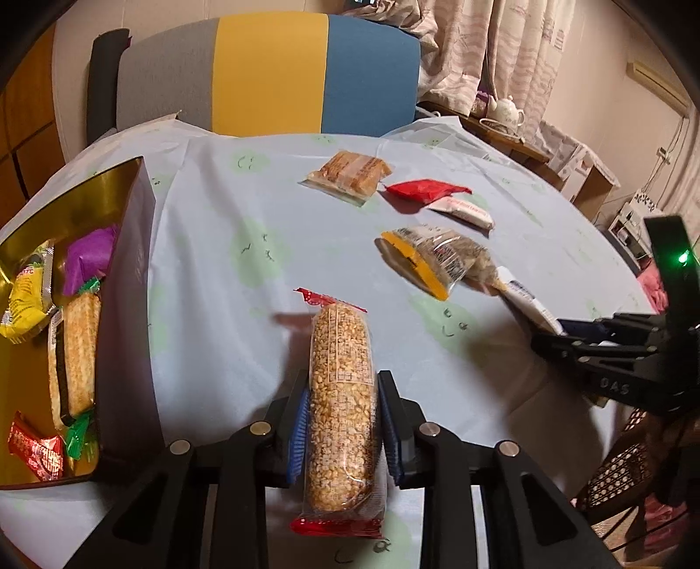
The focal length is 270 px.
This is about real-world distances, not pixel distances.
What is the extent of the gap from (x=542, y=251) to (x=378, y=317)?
11.14 inches

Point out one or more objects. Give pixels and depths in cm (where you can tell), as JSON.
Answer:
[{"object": "chair", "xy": [263, 79]}, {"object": "box", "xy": [131, 245], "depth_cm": 12.9}, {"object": "table", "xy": [245, 210], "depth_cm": 21.5}]

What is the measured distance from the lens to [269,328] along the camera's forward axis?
0.151 metres

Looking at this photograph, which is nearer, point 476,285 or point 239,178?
point 476,285

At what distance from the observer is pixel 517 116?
0.802m

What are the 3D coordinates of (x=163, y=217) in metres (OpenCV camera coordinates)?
(-0.167, -0.082, 0.198)

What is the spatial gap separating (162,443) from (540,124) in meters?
2.092

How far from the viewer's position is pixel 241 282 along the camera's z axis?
168mm

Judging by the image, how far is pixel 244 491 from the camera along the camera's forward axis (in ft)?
0.165

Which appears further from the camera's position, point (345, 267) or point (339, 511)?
point (345, 267)

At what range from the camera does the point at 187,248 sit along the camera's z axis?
18.0cm

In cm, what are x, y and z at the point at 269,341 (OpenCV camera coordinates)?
(-4.2, 2.0, 14.6)

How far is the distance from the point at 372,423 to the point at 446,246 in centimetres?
14.5

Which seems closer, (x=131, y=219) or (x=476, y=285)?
(x=131, y=219)

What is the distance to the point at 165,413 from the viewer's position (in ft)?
0.365

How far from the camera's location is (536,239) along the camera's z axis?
0.302 meters

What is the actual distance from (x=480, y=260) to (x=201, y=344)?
21.0cm

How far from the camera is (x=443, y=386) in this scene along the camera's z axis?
14.6 centimetres
